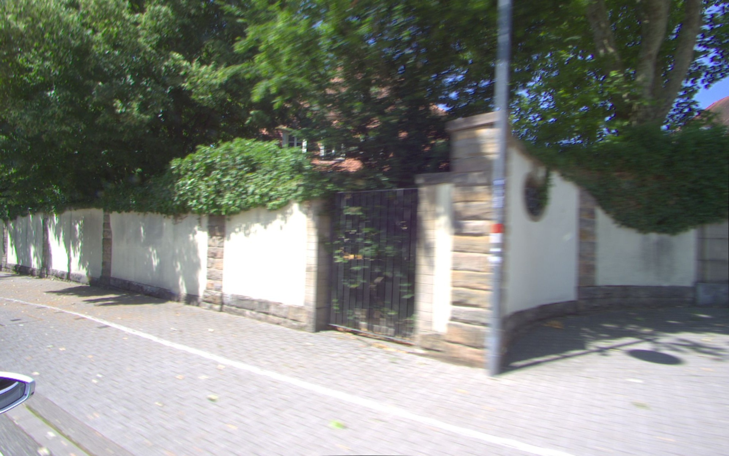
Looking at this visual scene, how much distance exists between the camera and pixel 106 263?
10644 millimetres

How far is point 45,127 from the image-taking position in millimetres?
7977

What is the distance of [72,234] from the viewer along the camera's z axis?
40.4ft

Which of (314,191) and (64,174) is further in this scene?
(64,174)

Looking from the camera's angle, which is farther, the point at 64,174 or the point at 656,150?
the point at 64,174

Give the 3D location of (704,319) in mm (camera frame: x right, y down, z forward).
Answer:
(6243, 1496, 6864)

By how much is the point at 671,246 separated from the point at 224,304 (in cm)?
933

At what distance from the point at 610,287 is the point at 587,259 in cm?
88

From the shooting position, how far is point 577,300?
6992 millimetres

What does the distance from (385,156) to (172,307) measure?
5.19 meters

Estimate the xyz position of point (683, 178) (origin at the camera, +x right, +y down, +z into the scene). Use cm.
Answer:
(650, -111, 760)

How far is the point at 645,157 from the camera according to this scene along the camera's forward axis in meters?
7.53

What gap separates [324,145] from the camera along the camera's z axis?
18.9ft

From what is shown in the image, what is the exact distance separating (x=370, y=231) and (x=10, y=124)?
989cm

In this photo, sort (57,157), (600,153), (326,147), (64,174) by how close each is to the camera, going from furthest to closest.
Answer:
(57,157)
(64,174)
(600,153)
(326,147)

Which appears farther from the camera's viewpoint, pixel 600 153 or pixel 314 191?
pixel 600 153

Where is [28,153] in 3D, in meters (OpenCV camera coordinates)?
(-9.44, -2.20, 10.46)

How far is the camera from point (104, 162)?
11.7 metres

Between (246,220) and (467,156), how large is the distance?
430 cm

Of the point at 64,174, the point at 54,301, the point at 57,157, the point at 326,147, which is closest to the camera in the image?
the point at 326,147

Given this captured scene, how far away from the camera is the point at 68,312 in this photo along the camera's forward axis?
7139mm

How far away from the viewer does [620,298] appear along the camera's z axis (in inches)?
296

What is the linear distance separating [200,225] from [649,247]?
945 centimetres
